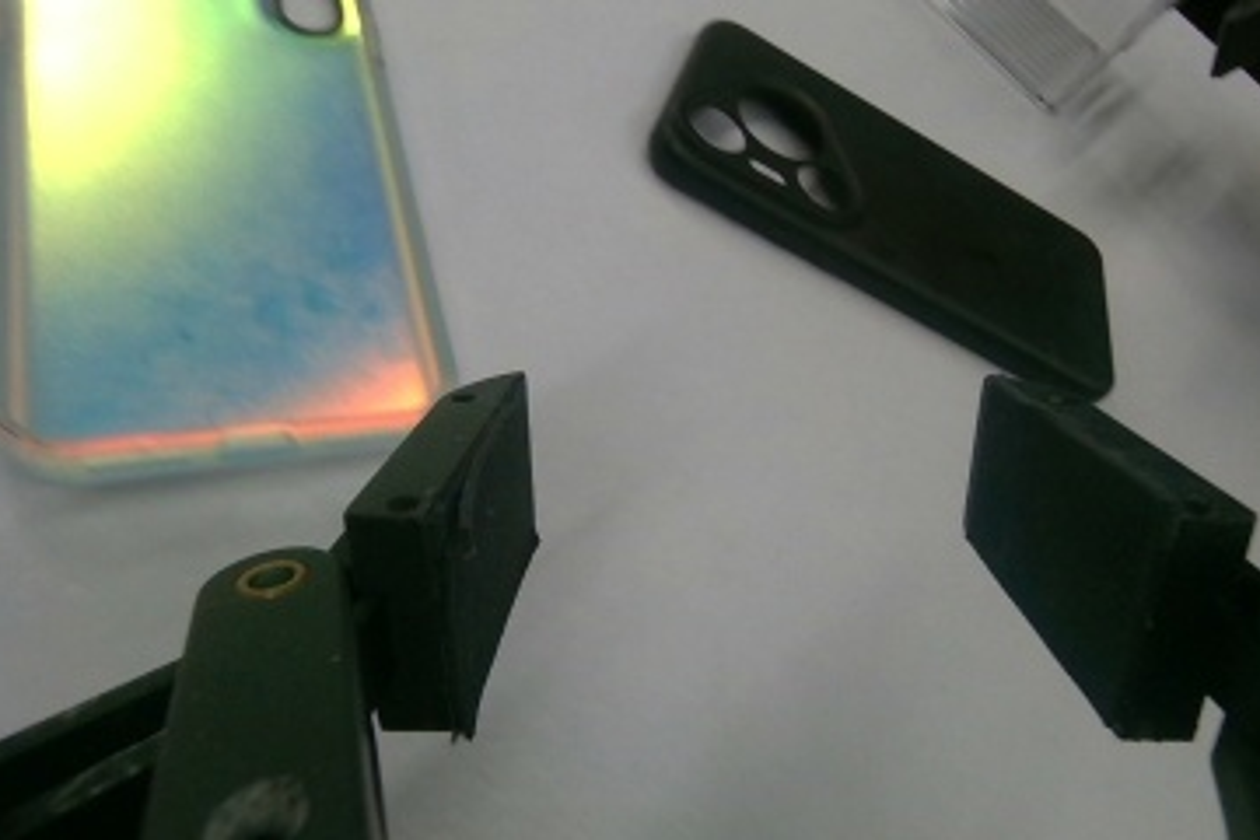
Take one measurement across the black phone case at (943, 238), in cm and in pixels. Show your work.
Physical size ≈ 16.0 cm
Endpoints: (677, 89), (1108, 331)
Size in the image = √((1108 - 677)² + (331 - 89)²) = 494 px
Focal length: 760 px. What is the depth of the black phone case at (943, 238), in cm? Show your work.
Distance from the camera = focal length × physical size / size in the image = 760 × 16.0 / 494 = 24.6 cm
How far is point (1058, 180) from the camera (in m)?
0.304
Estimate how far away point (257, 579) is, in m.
0.072
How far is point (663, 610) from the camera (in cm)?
15.5
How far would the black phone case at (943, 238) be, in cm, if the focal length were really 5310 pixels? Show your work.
Distance from the camera = focal length × physical size / size in the image = 5310 × 16.0 / 494 = 172.0 cm
